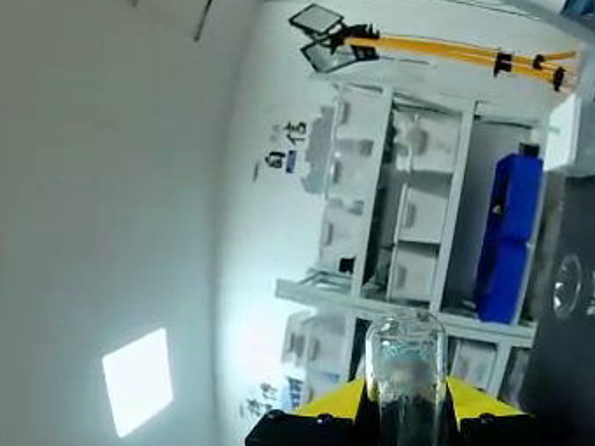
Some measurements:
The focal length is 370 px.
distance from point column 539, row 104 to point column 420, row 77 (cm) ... 78
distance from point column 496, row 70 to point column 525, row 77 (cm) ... 74
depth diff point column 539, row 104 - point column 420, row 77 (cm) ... -32
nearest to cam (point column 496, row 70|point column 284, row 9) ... point column 496, row 70
